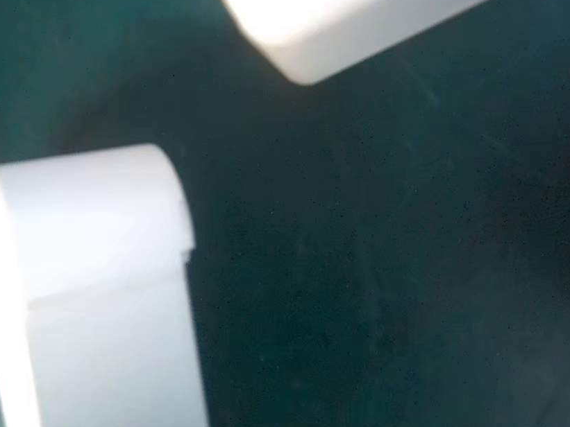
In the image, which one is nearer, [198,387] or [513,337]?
[198,387]

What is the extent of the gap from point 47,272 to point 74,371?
1.4cm

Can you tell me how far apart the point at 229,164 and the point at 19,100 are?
0.189 feet

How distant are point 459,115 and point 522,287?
34mm

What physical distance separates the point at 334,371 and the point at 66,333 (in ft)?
0.22

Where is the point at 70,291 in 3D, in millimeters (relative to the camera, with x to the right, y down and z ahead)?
(-31, 10, 62)

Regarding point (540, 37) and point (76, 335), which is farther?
point (540, 37)

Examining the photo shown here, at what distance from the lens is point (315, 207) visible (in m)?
0.11

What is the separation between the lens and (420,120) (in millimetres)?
107

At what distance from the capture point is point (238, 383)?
113 mm

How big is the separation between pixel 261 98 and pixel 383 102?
2.4 cm

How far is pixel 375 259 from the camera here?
10.9cm

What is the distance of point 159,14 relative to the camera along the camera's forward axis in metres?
0.11

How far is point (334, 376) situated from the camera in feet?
0.37

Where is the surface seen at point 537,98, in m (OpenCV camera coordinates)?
(0.044, -0.019, 0.106)

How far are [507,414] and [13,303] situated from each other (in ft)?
0.33

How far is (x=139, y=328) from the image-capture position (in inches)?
2.69

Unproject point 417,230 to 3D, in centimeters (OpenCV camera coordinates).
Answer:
(2.5, 0.4, 10.8)

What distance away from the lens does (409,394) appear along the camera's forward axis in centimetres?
11.1

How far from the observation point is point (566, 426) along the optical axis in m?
0.11

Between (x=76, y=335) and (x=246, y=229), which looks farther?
(x=246, y=229)
